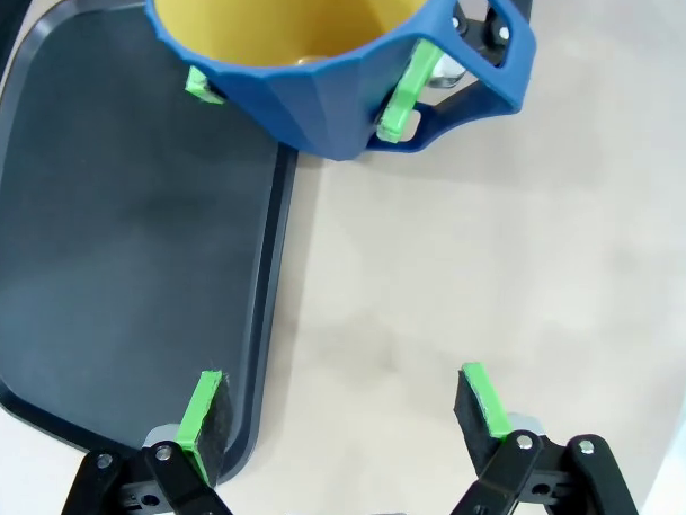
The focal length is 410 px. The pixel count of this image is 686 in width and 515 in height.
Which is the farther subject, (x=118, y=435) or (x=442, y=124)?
(x=118, y=435)

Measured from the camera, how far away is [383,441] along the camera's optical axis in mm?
228

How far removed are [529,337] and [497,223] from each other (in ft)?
0.23

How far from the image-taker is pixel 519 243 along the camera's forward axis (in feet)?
0.73

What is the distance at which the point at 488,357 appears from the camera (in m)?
0.22

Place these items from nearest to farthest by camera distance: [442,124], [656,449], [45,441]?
[442,124], [656,449], [45,441]

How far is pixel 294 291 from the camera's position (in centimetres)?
23.1

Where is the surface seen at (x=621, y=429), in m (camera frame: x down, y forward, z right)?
(0.118, 0.218, 0.193)

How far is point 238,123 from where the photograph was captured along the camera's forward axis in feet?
0.76

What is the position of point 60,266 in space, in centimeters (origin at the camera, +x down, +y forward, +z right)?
(0.5, 23.9, -19.8)

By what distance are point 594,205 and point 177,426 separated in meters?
0.25

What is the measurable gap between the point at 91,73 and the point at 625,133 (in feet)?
1.23

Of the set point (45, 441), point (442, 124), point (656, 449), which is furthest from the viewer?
point (45, 441)

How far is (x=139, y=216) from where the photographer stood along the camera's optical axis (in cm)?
23.4

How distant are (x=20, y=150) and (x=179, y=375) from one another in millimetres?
219

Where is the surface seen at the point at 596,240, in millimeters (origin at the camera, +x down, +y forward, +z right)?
(-11, 220, 157)

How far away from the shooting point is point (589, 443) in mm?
90

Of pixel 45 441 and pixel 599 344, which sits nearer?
pixel 599 344

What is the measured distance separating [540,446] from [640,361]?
7.65 inches

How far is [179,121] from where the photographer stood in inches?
9.18

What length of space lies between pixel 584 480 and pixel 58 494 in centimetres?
37.5

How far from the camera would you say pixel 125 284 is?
9.25 inches
